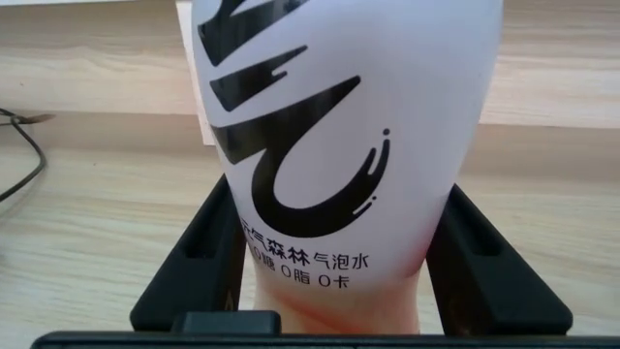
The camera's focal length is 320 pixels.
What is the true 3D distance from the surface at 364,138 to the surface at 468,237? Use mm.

That's roughly 48 mm.

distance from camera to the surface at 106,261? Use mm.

213 mm or so.

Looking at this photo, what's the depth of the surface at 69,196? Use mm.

Depth: 289 mm.

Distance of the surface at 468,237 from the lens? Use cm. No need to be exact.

9 cm from the camera.

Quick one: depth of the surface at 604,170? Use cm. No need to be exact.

The depth is 27 cm.

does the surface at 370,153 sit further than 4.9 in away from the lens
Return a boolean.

False

